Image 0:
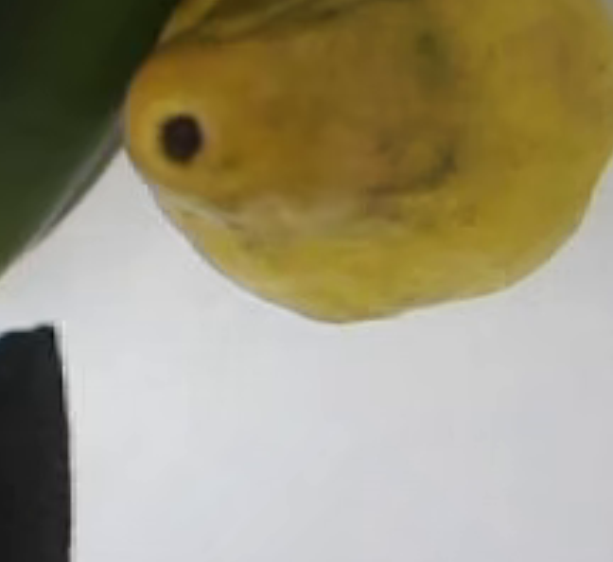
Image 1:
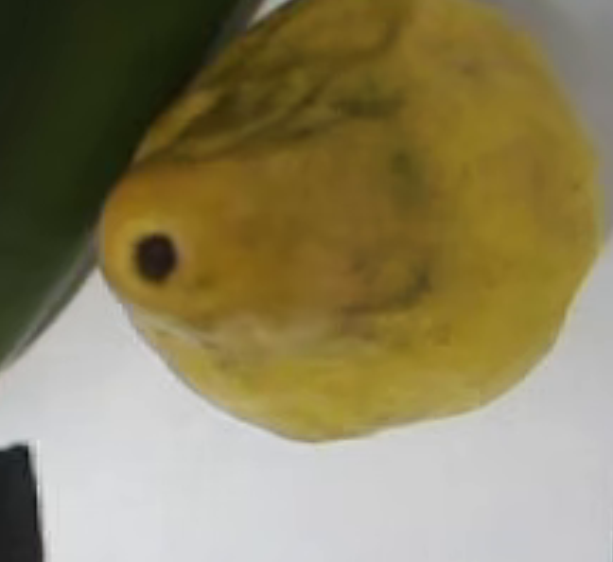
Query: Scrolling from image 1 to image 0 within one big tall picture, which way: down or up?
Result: down
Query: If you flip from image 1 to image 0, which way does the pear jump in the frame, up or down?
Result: up
